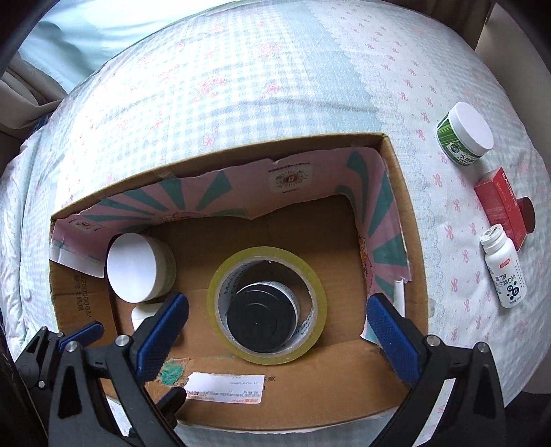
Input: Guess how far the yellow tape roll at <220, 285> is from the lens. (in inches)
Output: 6.3 in
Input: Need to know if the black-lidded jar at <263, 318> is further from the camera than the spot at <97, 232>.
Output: no
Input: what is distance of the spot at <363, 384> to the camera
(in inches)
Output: 4.2 in
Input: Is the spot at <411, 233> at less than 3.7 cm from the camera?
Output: no
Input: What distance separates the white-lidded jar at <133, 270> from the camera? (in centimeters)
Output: 16.5 cm
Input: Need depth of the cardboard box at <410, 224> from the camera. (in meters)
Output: 0.093 m
